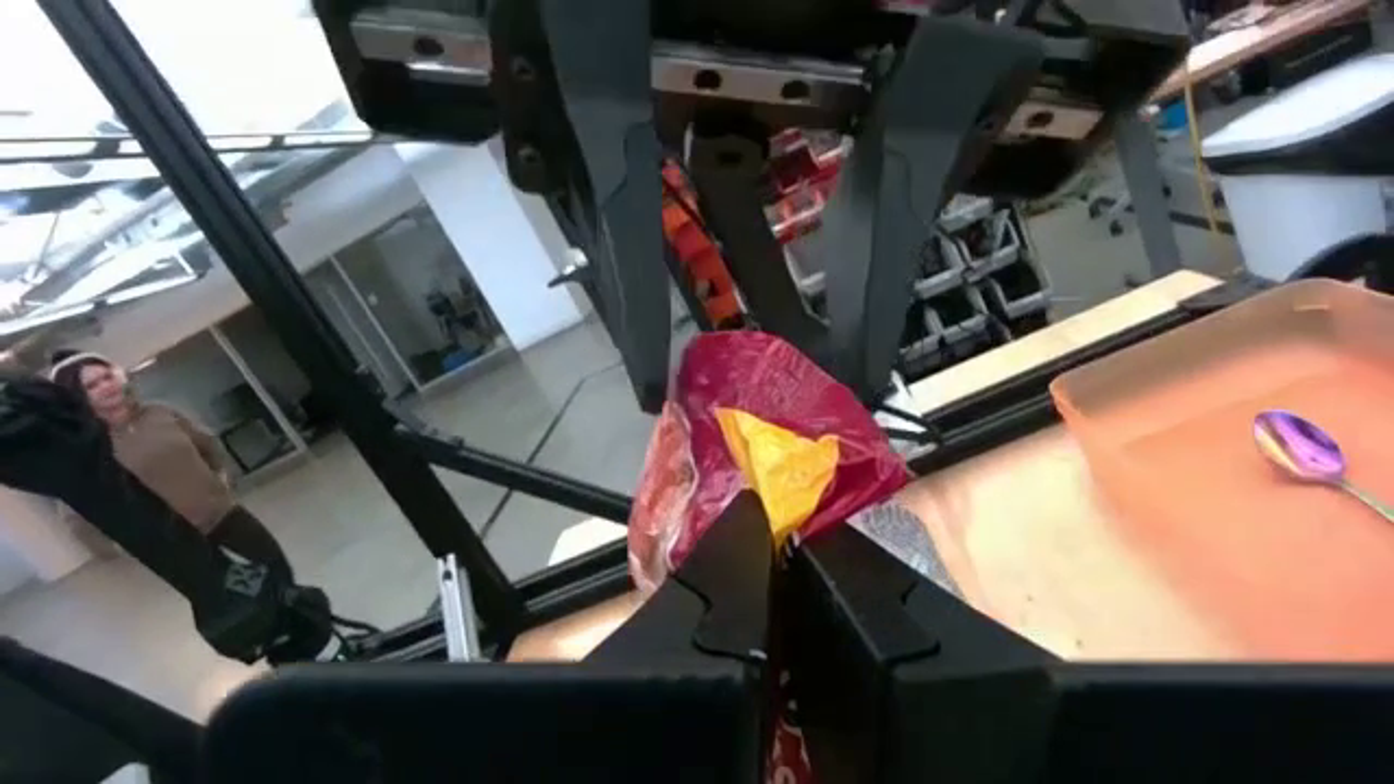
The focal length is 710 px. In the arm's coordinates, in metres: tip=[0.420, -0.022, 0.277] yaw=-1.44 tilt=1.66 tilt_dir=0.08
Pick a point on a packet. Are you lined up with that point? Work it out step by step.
Packet: pixel (741, 438)
Where the gripper would land if lowered straight down: (767, 516)
Error right in the picture ≈ 0.002 m
Error up in the picture ≈ -0.004 m
Picture right, in the arm's axes = (cos(yaw), sin(yaw)) = (cos(-1.44), sin(-1.44)) = (0.130, -0.991)
Picture up, in the arm's axes = (-sin(yaw), cos(yaw)) = (0.991, 0.130)
Move = error right · picture right + error up · picture up = 0.002 · (0.130, -0.991) + (-0.004) · (0.991, 0.130) = (-0.004, -0.003) m
Target = tip + move = (0.420, -0.022) + (-0.004, -0.003) = (0.416, -0.025) m
Distance to move = √((-0.004)² + (-0.003)²) = 0.005 m
Lined up (within 0.02 m)? 0.005 < 0.02, so yes
